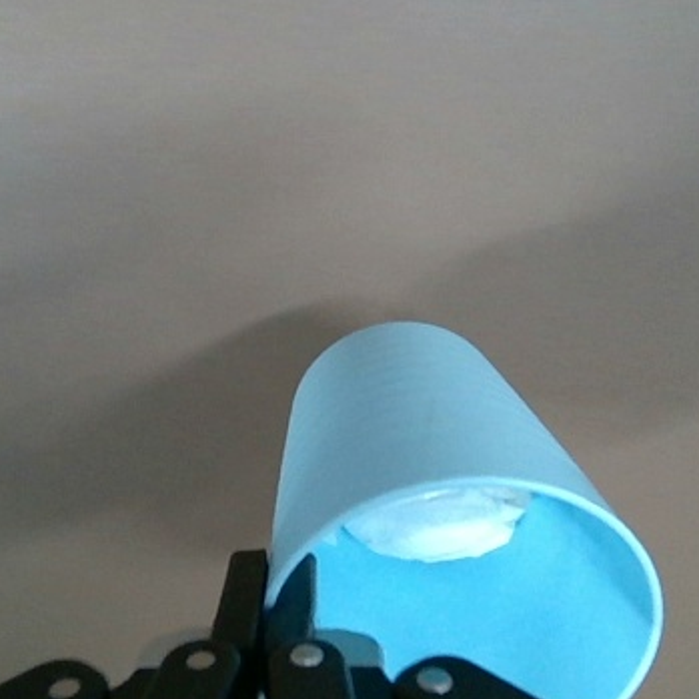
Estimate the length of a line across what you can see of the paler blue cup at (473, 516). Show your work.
Physical size ≈ 7.5 cm
Edge pixels: (283, 468), (652, 561)
Size in the image = √((652 − 283)² + (561 − 468)²) = 381 px
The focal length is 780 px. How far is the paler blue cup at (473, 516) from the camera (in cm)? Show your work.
Distance = focal length × physical size / size in the image = 780 × 7.5 / 381 = 15.4 cm
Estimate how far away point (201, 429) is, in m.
0.263
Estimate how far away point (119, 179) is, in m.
0.238
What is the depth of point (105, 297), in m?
0.249
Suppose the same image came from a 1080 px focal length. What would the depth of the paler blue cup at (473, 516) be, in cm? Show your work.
Distance = focal length × physical size / size in the image = 1080 × 7.5 / 381 = 21.3 cm
